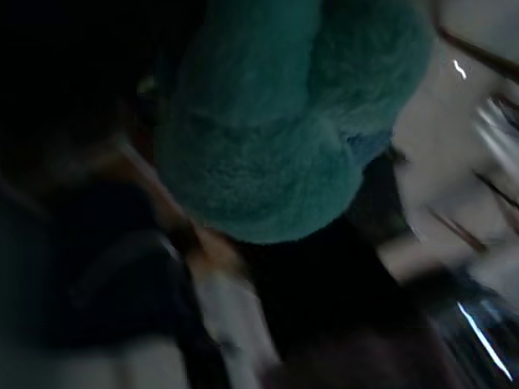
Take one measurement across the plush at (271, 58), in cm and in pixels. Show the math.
True size ≈ 3.9 cm
Endpoints: (193, 41), (413, 90)
Size in the image = √((413 - 193)² + (90 - 41)²) = 225 px
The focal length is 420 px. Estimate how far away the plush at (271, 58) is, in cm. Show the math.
Distance = focal length · true size / size in the image = 420 · 3.9 / 225 = 7.3 cm
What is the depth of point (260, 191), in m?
0.080
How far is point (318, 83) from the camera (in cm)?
7.2
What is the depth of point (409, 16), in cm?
7.1
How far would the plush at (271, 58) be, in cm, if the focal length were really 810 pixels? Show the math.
Distance = focal length · true size / size in the image = 810 · 3.9 / 225 = 14.0 cm
